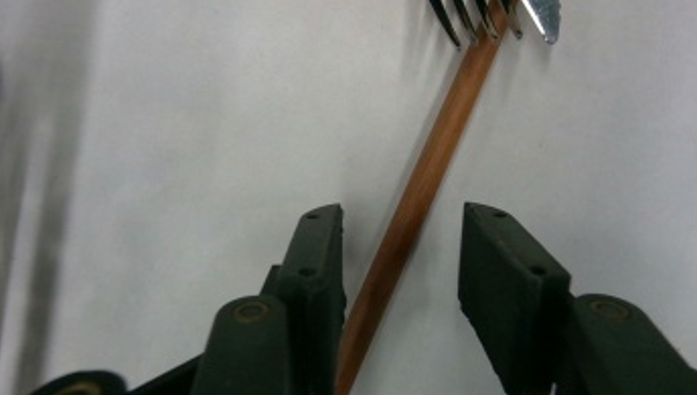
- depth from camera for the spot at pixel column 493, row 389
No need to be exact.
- The image puts the spot at pixel column 493, row 389 at a depth of 12 cm.
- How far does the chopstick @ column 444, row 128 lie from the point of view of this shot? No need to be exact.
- From the viewpoint of this photo, the chopstick @ column 444, row 128 is 12 cm away.
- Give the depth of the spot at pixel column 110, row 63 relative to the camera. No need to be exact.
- The spot at pixel column 110, row 63 sits 12 cm from the camera.
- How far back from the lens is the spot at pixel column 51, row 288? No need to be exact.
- From the viewpoint of this photo, the spot at pixel column 51, row 288 is 12 cm away.
